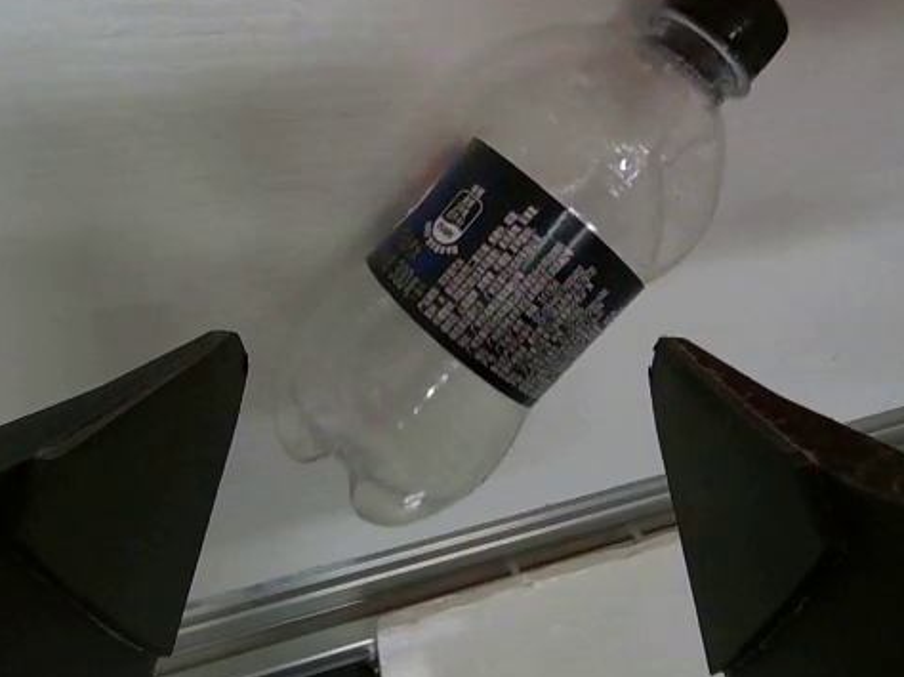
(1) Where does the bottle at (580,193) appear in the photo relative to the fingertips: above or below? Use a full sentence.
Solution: The bottle at (580,193) appears above the fingertips in the photo.
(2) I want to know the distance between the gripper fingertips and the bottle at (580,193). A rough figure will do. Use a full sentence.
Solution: Measured at the fingertips, my distance to the bottle at (580,193) is 5 cm.
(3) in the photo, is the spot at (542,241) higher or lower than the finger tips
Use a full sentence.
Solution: The spot at (542,241) is higher in the photo.
